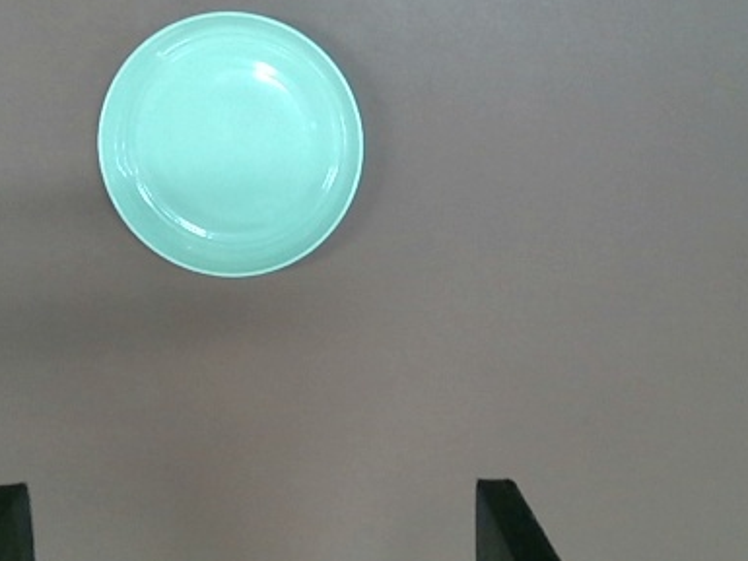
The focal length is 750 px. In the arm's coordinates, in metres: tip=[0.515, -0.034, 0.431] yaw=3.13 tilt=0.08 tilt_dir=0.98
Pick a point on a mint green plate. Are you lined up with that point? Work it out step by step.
Mint green plate: at (232, 134)
Spot straight below the gripper: (308, 196)
Offset right in the picture ≈ -0.059 m
Offset up in the picture ≈ 0.047 m
Picture right, in the arm's axes = (cos(yaw), sin(yaw)) = (cos(3.13), sin(3.13)) = (-1.000, 0.012)
Picture up, in the arm's axes = (-sin(yaw), cos(yaw)) = (-0.012, -1.000)
Move = offset right * picture right + offset up * picture up = -0.059 * (-1.000, 0.012) + 0.047 * (-0.012, -1.000) = (0.058, -0.048) m
New position = tip + move = (0.515, -0.034) + (0.058, -0.048) = (0.573, -0.082) m
Length of the move = sqrt(0.058^2 + (-0.048)^2) = 0.075 m
Lined up (within 0.02 m)? 0.075 >= 0.02, so no
